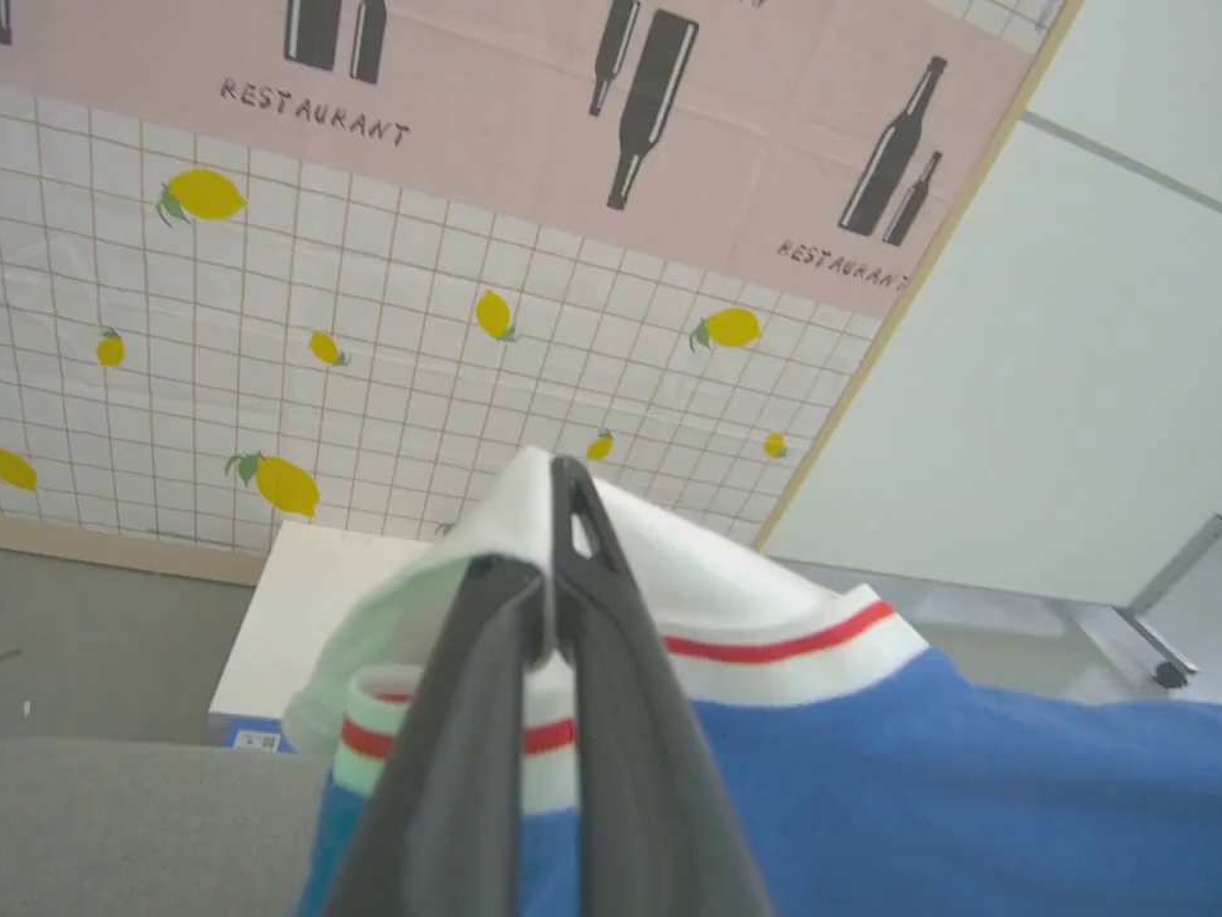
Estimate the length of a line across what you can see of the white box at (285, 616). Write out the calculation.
Physical span ≈ 28.8 cm
Edge pixels: (210, 704), (358, 533)
Span in the image = sqrt((358 - 210)^2 + (704 - 533)^2) = 226 px
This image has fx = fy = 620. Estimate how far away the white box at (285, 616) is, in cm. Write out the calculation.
Depth = focal length * physical span / span in the image = 620 * 28.8 / 226 = 79.0 cm
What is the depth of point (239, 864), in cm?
33.0
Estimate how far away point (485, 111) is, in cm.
59.9
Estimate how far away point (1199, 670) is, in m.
1.37
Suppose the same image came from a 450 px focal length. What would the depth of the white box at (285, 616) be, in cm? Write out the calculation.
Depth = focal length * physical span / span in the image = 450 * 28.8 / 226 = 57.3 cm
